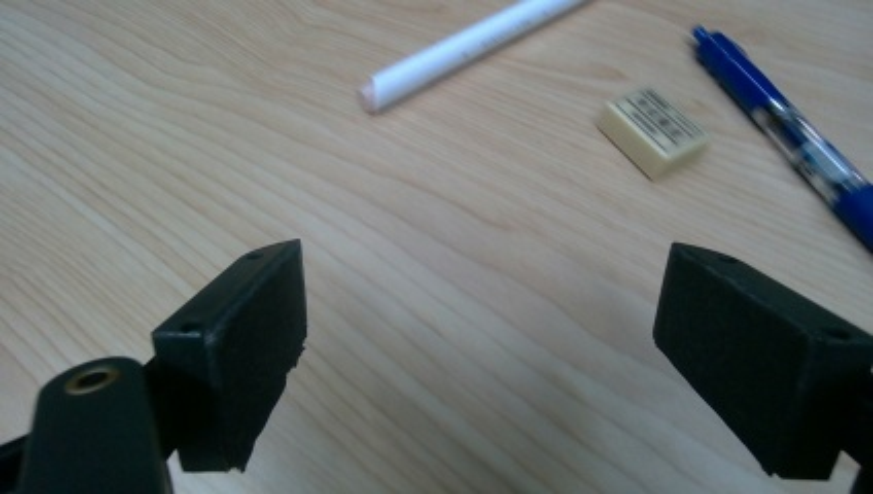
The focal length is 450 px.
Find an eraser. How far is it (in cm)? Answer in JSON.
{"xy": [647, 128], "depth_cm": 15.5}
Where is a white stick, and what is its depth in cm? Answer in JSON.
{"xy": [392, 85], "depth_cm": 17.3}
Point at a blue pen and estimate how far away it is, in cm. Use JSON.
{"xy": [816, 159], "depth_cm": 15.2}
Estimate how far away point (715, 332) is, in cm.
7.9
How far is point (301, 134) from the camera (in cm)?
17.4
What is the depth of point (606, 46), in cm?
19.9
